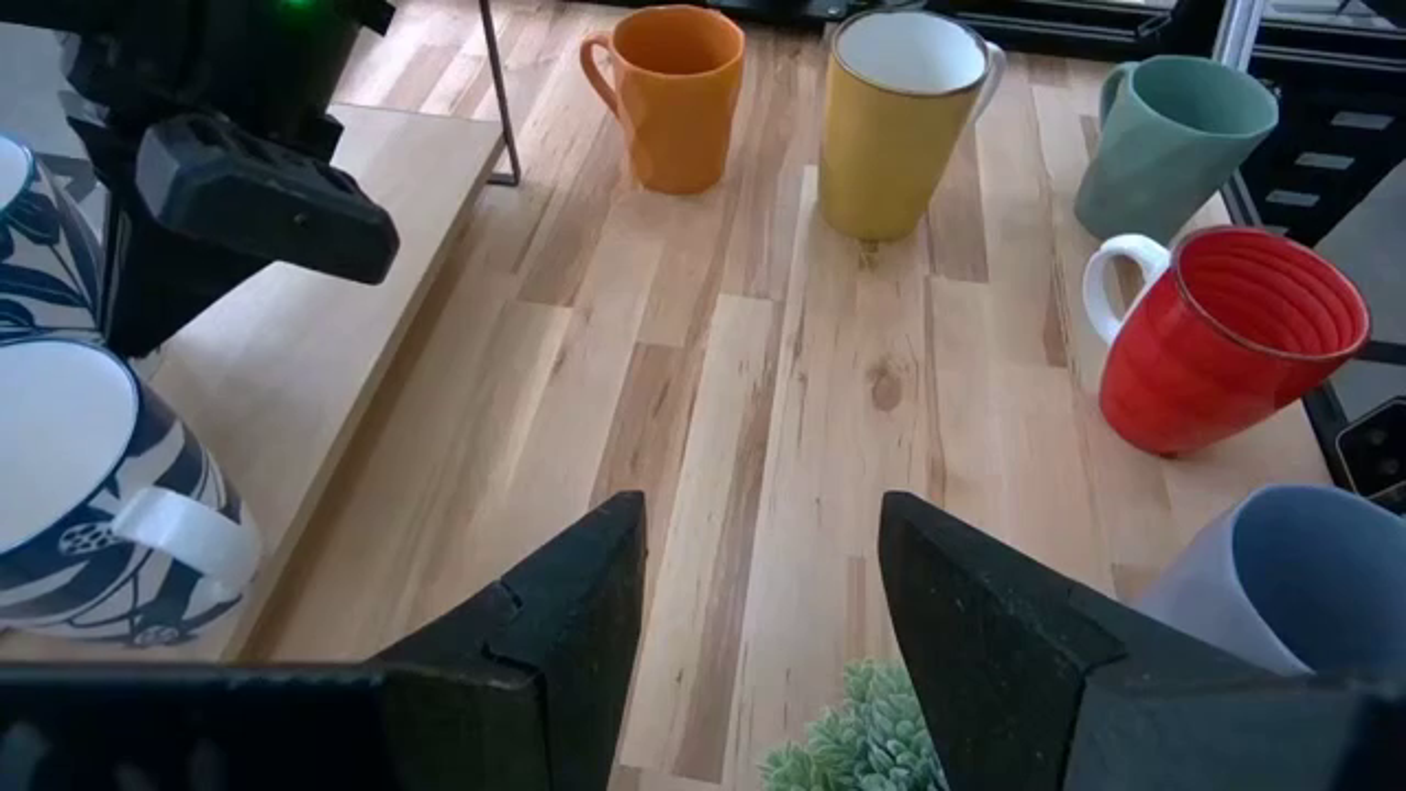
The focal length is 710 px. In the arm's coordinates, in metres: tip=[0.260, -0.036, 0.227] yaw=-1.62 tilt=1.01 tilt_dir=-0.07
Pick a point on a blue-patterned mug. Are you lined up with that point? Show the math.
Blue-patterned mug: pixel (128, 535)
Going straight down, the gripper lands: below the image
Gap right in the image ≈ -0.184 m
Gap up in the image ≈ 0.047 m
Image right, in the arm's axes = (cos(yaw), sin(yaw)) = (cos(-1.62), sin(-1.62)) = (-0.049, -0.999)
Image up, in the arm's axes = (-sin(yaw), cos(yaw)) = (0.999, -0.049)
Move = gap right · image right + gap up · image up = -0.184 · (-0.049, -0.999) + 0.047 · (0.999, -0.049) = (0.056, 0.182) m
Goal = tip + move = (0.260, -0.036) + (0.056, 0.182) = (0.316, 0.146) m
Distance to move = √(0.056² + 0.182²) = 0.190 m
Lined up (within 0.02 m)? 0.190 ≥ 0.02, so no
